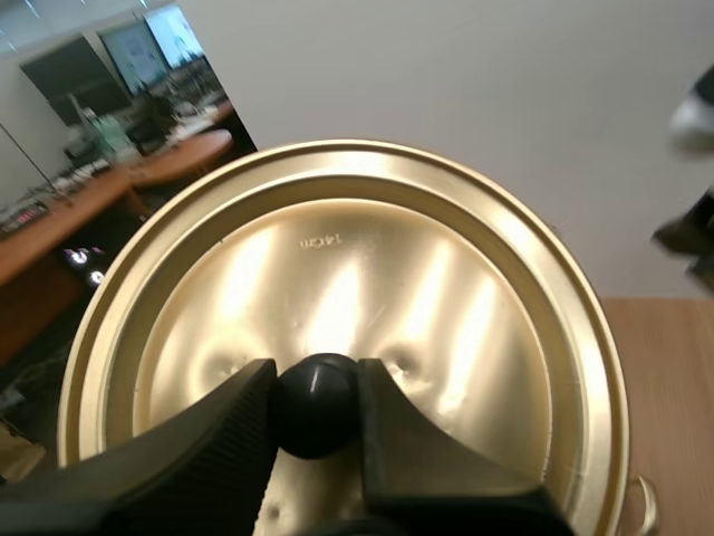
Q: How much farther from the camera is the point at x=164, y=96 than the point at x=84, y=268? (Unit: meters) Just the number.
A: 0.51
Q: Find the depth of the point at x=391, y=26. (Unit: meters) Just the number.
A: 0.45
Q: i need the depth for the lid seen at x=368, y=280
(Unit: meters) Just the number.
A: 0.15
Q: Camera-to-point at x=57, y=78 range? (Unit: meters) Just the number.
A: 2.28
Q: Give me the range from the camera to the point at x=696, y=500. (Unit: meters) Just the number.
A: 0.38
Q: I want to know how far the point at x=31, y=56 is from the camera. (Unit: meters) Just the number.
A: 2.22
